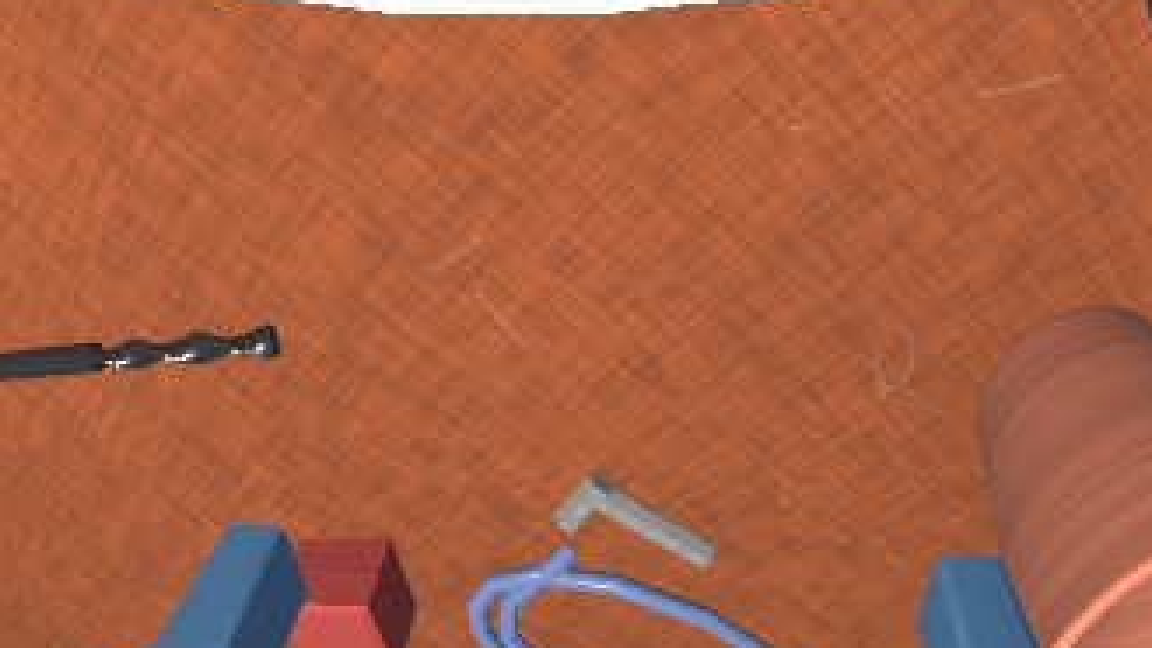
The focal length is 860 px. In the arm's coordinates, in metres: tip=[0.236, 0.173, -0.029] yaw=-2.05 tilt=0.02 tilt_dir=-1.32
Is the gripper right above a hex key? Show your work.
Hex key: pixel (632, 516)
Going straight down, the gripper lands at: (628, 329)
Error right in the picture ≈ 0.001 m
Error up in the picture ≈ -0.046 m
Picture right, in the arm's axes = (cos(yaw), sin(yaw)) = (cos(-2.05), sin(-2.05)) = (-0.461, -0.887)
Picture up, in the arm's axes = (-sin(yaw), cos(yaw)) = (0.887, -0.461)
Move = error right × picture right + error up × picture up = 0.001 × (-0.461, -0.887) + (-0.046) × (0.887, -0.461) = (-0.041, 0.020) m
Goal = tip + move = (0.236, 0.173) + (-0.041, 0.020) = (0.195, 0.193) m
Distance to move = √((-0.041)² + 0.020²) = 0.046 m
Lined up (within 0.02 m)? 0.046 ≥ 0.02, so no
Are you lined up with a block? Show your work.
Block: pixel (351, 607)
Going straight down, the gripper lands at: (628, 329)
Error right in the picture ≈ -0.064 m
Error up in the picture ≈ -0.061 m
Picture right, in the arm's axes = (cos(yaw), sin(yaw)) = (cos(-2.05), sin(-2.05)) = (-0.461, -0.887)
Picture up, in the arm's axes = (-sin(yaw), cos(yaw)) = (0.887, -0.461)
Move = error right × picture right + error up × picture up = -0.064 × (-0.461, -0.887) + (-0.061) × (0.887, -0.461) = (-0.025, 0.085) m
Goal = tip + move = (0.236, 0.173) + (-0.025, 0.085) = (0.211, 0.258) m
Distance to move = √((-0.025)² + 0.085²) = 0.089 m
Lined up (within 0.02 m)? 0.089 ≥ 0.02, so no
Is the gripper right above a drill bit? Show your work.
Drill bit: pixel (127, 355)
Going straight down, the gripper lands at: (628, 329)
Error right in the picture ≈ -0.117 m
Error up in the picture ≈ -0.005 m
Picture right, in the arm's axes = (cos(yaw), sin(yaw)) = (cos(-2.05), sin(-2.05)) = (-0.461, -0.887)
Picture up, in the arm's axes = (-sin(yaw), cos(yaw)) = (0.887, -0.461)
Move = error right × picture right + error up × picture up = -0.117 × (-0.461, -0.887) + (-0.005) × (0.887, -0.461) = (0.050, 0.106) m
Goal = tip + move = (0.236, 0.173) + (0.050, 0.106) = (0.286, 0.279) m
Distance to move = √(0.050² + 0.106²) = 0.117 m
Lined up (within 0.02 m)? 0.117 ≥ 0.02, so no
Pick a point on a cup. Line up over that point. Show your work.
Cup: pixel (1146, 488)
Going straight down, the gripper lands at: (628, 329)
Error right in the picture ≈ 0.082 m
Error up in the picture ≈ 0.012 m, ignoring height (the point only appears below the landing spot because of the viewpoint)
Picture right, in the arm's axes = (cos(yaw), sin(yaw)) = (cos(-2.05), sin(-2.05)) = (-0.461, -0.887)
Picture up, in the arm's axes = (-sin(yaw), cos(yaw)) = (0.887, -0.461)
Move = error right × picture right + error up × picture up = 0.082 × (-0.461, -0.887) + 0.012 × (0.887, -0.461) = (-0.027, -0.078) m
Goal = tip + move = (0.236, 0.173) + (-0.027, -0.078) = (0.209, 0.095) m
Distance to move = √((-0.027)² + (-0.078)²) = 0.083 m
Lined up before the move (within 0.02 m)? 0.083 ≥ 0.02, so no
